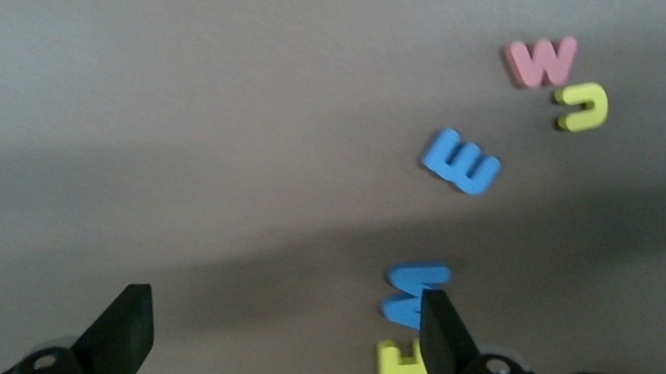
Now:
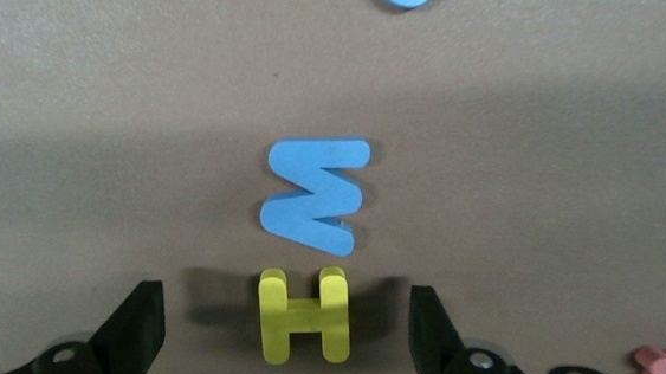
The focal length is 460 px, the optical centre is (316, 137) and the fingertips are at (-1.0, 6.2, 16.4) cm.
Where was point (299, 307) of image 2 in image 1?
[405, 363]
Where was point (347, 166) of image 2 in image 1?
[436, 281]
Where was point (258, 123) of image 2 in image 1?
[383, 255]
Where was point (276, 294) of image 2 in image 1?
[391, 355]
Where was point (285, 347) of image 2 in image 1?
out of view
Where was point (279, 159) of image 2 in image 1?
[396, 278]
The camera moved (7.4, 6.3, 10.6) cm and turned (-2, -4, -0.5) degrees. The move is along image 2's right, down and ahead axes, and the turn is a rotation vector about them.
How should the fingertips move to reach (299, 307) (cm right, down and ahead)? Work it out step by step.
In image 1: (405, 363)
Lens distortion: small
Corrected for the turn = (405, 363) rotated by (2, 4, 0.5) degrees = (435, 348)
Shift in x = 435 − 299 = 136 px
Pixels from centre = 435 − 316 = 119 px
Depth = (focal length × move right − pixels from centre × move ahead) ÷ shift = (460 × 7.4 − 119 × 10.6) ÷ 136 = (3404 − 1261.4) ÷ 136 = 2142.6 ÷ 136 = 15.8 cm
Right of the camera = (x − centre x) × depth ÷ focal length = (299 − 316) × 15.8 ÷ 460 = -0.6 cm
Down from the camera = (y − centre y) × depth ÷ focal length = (307 − 137) × 15.8 ÷ 460 = 5.8 cm
From the fingertips = (right, down, depth) − fingertips = (-0.6, 5.8, 15.8) − (-1.0, 6.2, 16.4) = (0.4, -0.4, -0.6) cm
If I closed now, would that point be between the fingertips? yes
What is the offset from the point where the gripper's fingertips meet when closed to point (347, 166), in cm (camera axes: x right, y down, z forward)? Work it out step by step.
In image 1: (436, 281)
Lens distortion: small
Corrected for the turn = (436, 281) rotated by (2, 4, 0.5) degrees = (468, 268)
Shift in x = 468 − 347 = 121 px
Pixels from centre = 468 − 316 = 152 px
Depth = (focal length × move right − pixels from centre × move ahead) ÷ shift = (460 × 7.4 − 152 × 10.6) ÷ 121 = (3404 − 1611.2) ÷ 121 = 1792.8 ÷ 121 = 14.8 cm
Right of the camera = (x − centre x) × depth ÷ focal length = (347 − 316) × 14.8 ÷ 460 = 1.0 cm
Down from the camera = (y − centre y) × depth ÷ focal length = (166 − 137) × 14.8 ÷ 460 = 0.9 cm
From the fingertips = (right, down, depth) − fingertips = (1.0, 0.9, 14.8) − (-1.0, 6.2, 16.4) = (2.0, -5.3, -1.6) cm
If I closed now, would that point be between the fingertips? no
